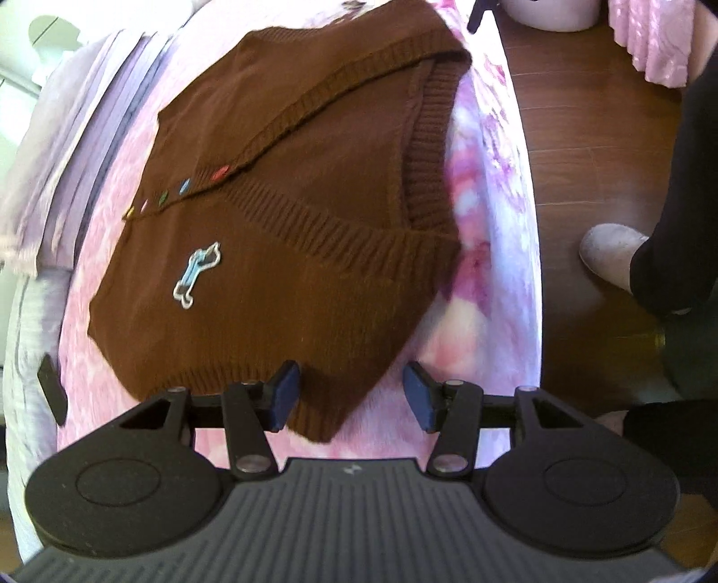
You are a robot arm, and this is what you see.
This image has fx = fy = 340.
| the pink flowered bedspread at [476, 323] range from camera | 14.3 cm |
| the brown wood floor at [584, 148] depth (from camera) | 58.3 cm |
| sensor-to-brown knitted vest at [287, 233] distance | 20.4 cm |
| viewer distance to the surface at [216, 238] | 24.4 cm |
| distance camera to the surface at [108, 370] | 34.8 cm |
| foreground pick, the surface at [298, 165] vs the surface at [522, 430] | the surface at [522, 430] |
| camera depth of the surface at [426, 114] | 18.2 cm |
